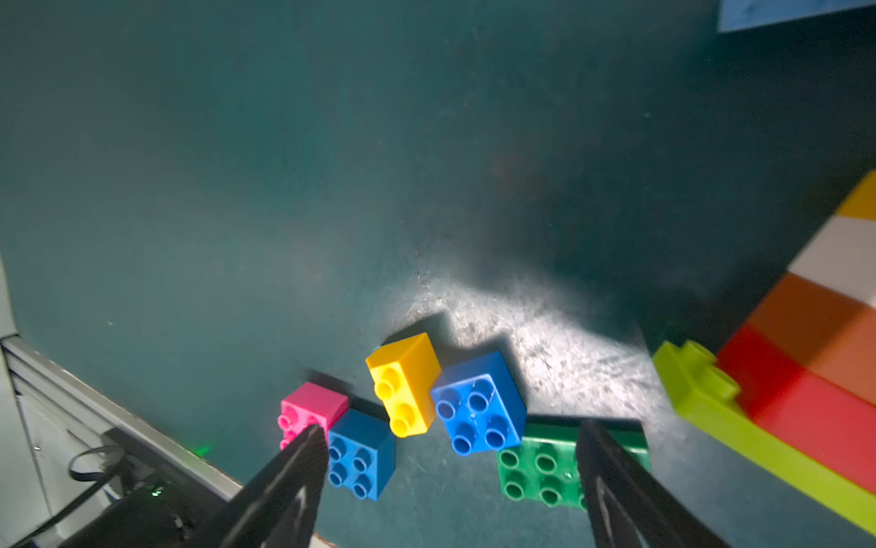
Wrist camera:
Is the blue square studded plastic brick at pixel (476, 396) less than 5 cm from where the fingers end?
yes
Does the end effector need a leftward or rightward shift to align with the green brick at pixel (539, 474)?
right
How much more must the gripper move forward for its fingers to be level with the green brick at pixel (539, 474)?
0.024 m
